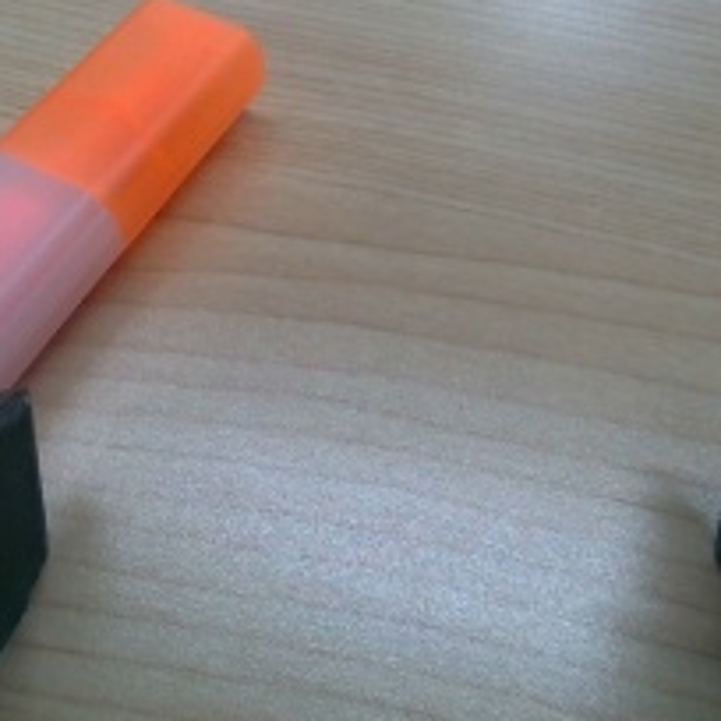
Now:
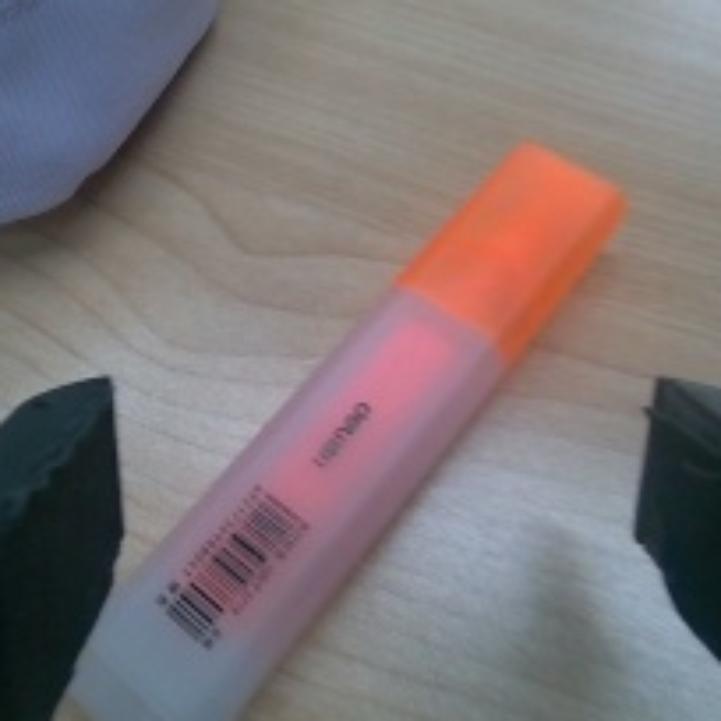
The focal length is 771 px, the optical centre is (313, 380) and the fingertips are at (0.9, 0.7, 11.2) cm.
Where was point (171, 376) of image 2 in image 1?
out of view
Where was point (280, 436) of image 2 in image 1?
out of view
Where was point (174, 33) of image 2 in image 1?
out of view
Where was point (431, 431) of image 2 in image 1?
[21, 302]
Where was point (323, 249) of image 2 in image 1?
out of view
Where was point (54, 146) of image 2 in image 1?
out of view
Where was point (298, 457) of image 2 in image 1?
out of view
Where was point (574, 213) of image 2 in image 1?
[200, 61]
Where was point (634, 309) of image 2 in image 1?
[294, 170]
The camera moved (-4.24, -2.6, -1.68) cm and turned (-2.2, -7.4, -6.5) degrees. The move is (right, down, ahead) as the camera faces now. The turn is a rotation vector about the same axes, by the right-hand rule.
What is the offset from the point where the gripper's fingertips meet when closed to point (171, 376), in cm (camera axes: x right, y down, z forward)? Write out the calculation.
Same point in image 1: out of view, so can't triangulate
Estimated depth ≈ 14.5 cm
Right of the camera = (x - centre x) · depth / focal length = (171 - 313) · 14.5 / 771 = -2.7 cm
Down from the camera = (y - centre y) · depth / focal length = (376 - 380) · 14.5 / 771 = -0.1 cm
Offset = (right, down, depth) - fingertips = (-2.7, -0.1, 14.5) - (0.9, 0.7, 11.2) = (-3.6, -0.8, 3.3) cm
Between the fingers? no
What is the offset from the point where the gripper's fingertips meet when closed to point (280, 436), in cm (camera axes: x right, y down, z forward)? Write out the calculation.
Same point in image 1: out of view, so can't triangulate
Estimated depth ≈ 12.1 cm
Right of the camera = (x - centre x) · depth / focal length = (280 - 313) · 12.1 / 771 = -0.5 cm
Down from the camera = (y - centre y) · depth / focal length = (436 - 380) · 12.1 / 771 = 0.9 cm
Offset = (right, down, depth) - fingertips = (-0.5, 0.9, 12.1) - (0.9, 0.7, 11.2) = (-1.4, 0.2, 0.9) cm
Between the fingers? maybe
